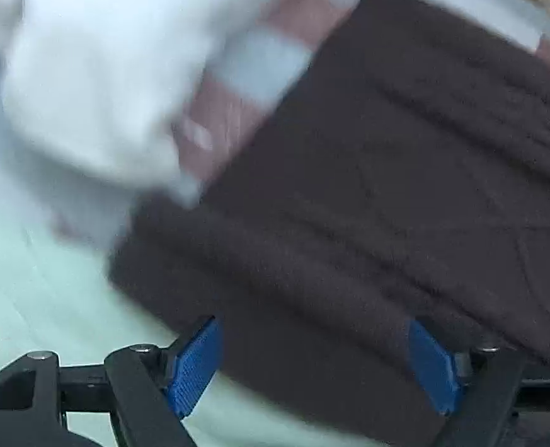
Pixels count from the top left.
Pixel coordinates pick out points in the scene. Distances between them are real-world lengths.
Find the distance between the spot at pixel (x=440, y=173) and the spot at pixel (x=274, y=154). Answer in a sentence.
I'd say 10.5 centimetres.
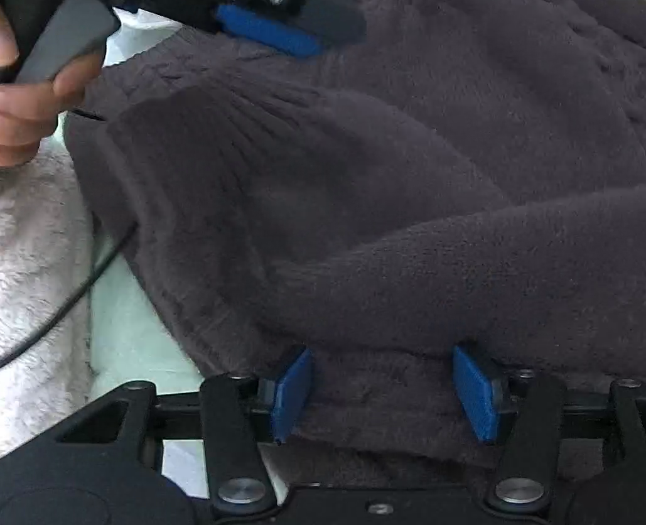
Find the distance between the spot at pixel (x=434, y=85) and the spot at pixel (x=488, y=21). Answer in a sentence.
I'd say 5.3 centimetres.
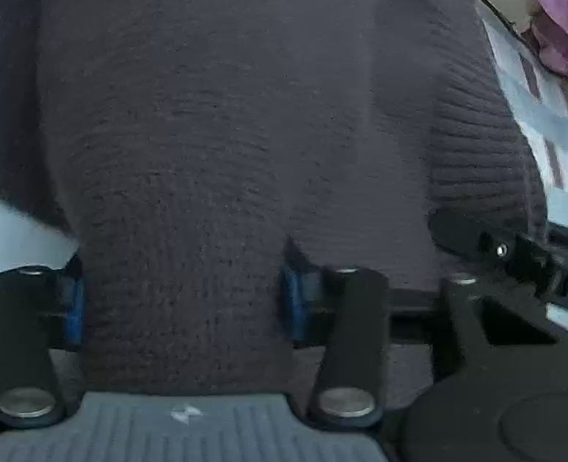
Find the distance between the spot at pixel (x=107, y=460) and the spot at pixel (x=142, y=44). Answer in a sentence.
I'd say 10.7 centimetres.
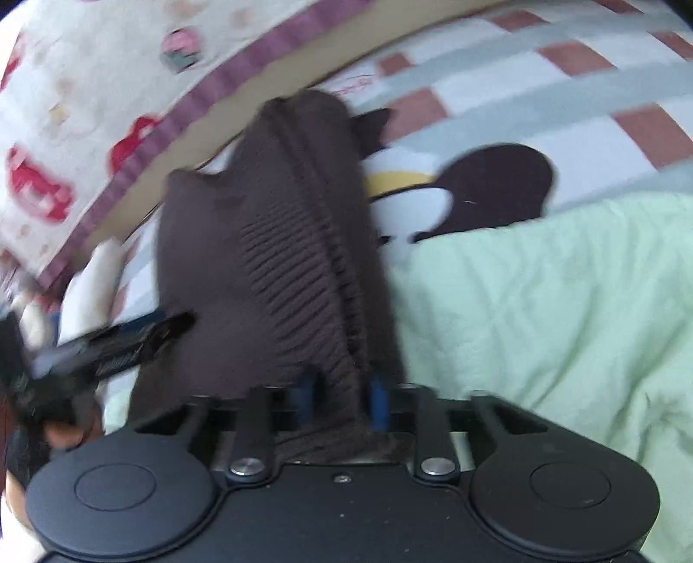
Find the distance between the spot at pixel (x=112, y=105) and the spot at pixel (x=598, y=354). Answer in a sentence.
I'd say 67.1 centimetres.
